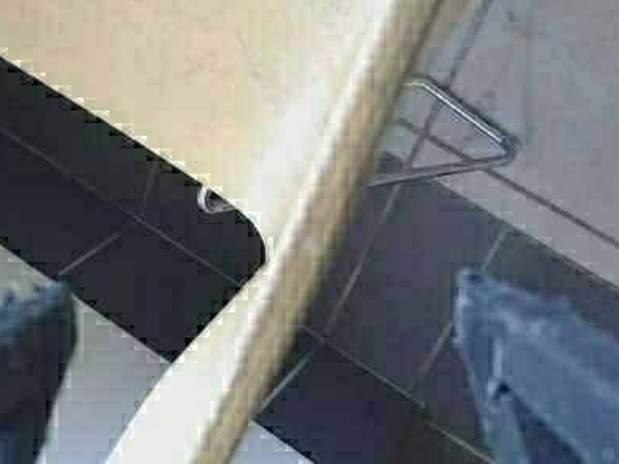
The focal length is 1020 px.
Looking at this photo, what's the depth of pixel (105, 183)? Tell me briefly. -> Maybe 1.200 meters.
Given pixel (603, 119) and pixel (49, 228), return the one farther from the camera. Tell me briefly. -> Pixel (49, 228) is farther.
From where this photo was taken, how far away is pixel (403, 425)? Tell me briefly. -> 1.143 meters or so.
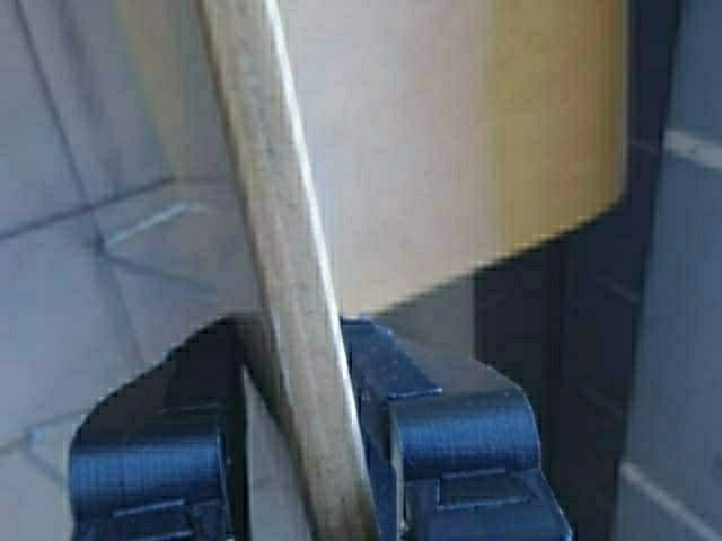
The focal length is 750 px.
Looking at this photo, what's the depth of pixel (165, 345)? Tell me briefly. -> Maybe 0.902 meters.
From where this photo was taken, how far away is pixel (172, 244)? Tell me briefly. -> 0.855 meters or so.
